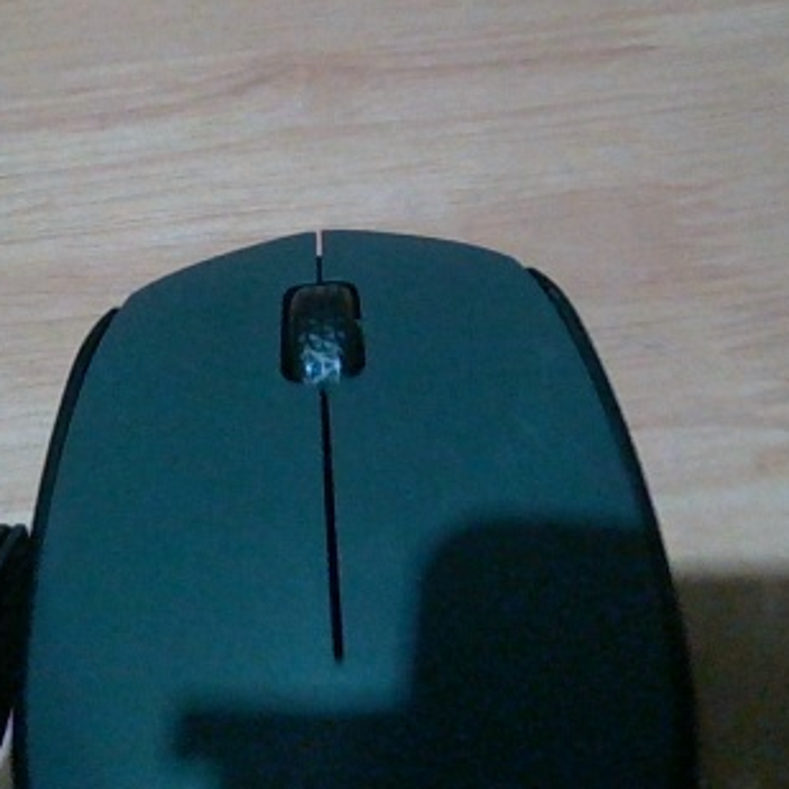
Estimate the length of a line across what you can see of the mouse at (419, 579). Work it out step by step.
Real span ~ 5.5 cm
Opposite edges: (31, 579), (670, 579)
Span in the image = 670 - 31 = 639 px
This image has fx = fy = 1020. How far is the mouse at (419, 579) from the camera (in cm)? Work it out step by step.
Distance = focal length * real span / span in the image = 1020 * 5.5 / 639 = 8.8 cm
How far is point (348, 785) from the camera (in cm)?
7.4
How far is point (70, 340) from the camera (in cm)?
13.3
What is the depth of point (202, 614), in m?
0.083
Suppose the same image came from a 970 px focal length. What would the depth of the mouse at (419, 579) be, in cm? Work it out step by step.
Distance = focal length * real span / span in the image = 970 * 5.5 / 639 = 8.3 cm
